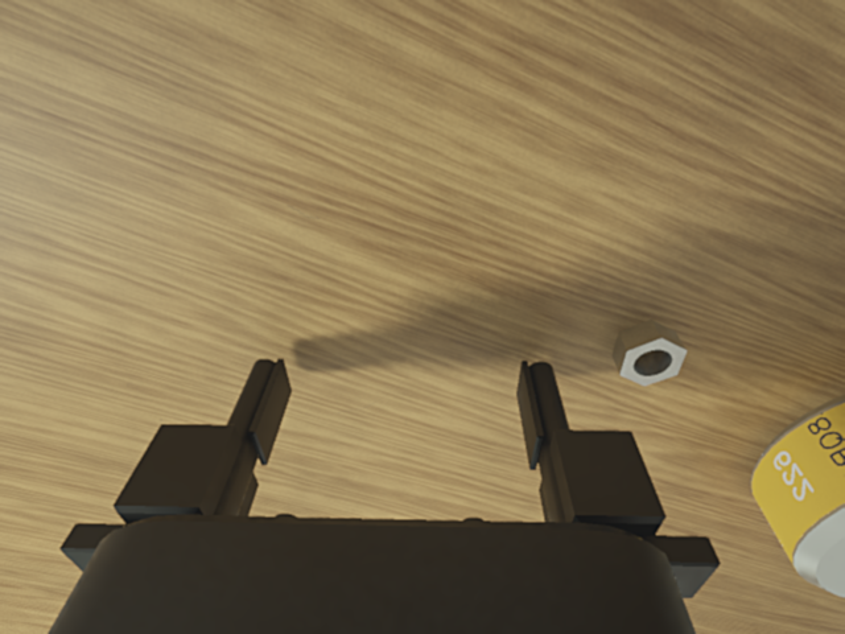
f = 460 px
(1) From the camera, how far is the nut?
Options: 0.25 m | 0.46 m | 0.14 m | 0.84 m
Solution: 0.14 m
(2) my fingertips and the point at (48, 563), less than 0.1 m apart?
Options: Yes | No
Solution: No
(3) Before grasping the nut, does the gripper need to go left?
Options: Yes | No
Solution: No
(4) side-to-side offset of the point at (345, 408) from fingertips
Options: 0.02 m left | 0.02 m right
Solution: 0.02 m left
(5) Please say if the point at (11, 477) is on the left or right of the tool.
Options: right | left
Solution: left
(6) Where along the depth axis is the point at (11, 477), counting from the camera?
Options: 0.12 m | 0.19 m
Solution: 0.19 m
